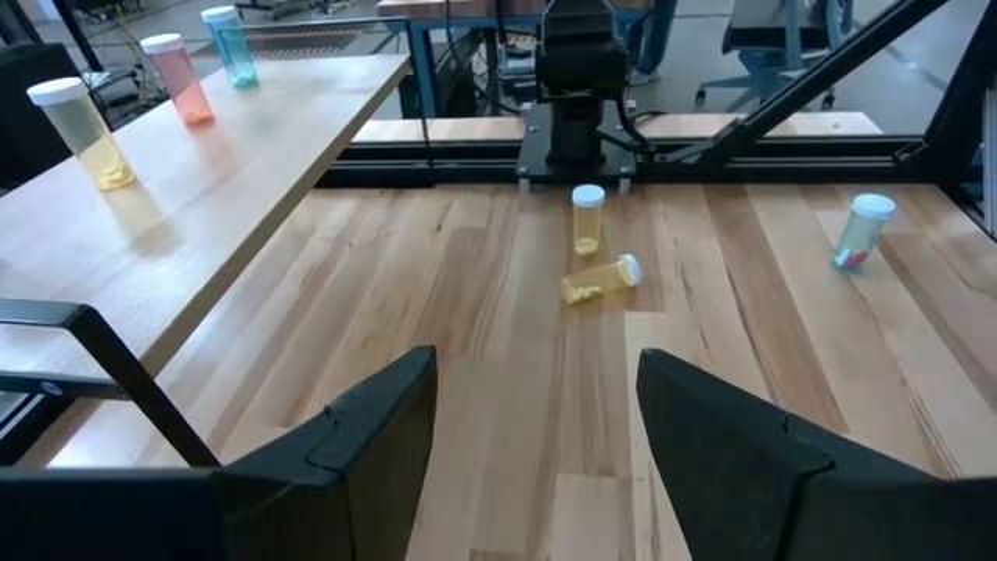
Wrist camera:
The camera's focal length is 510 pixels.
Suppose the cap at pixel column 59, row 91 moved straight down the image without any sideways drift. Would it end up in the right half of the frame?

no

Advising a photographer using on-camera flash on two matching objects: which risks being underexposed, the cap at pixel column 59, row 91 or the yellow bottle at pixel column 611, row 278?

the yellow bottle

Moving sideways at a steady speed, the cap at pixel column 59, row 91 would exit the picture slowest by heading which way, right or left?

right

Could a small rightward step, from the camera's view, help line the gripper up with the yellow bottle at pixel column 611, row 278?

yes

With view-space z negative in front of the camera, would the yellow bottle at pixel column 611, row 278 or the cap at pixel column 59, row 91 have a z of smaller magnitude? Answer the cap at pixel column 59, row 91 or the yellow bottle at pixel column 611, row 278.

the cap

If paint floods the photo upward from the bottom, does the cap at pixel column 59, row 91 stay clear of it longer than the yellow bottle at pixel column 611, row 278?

yes

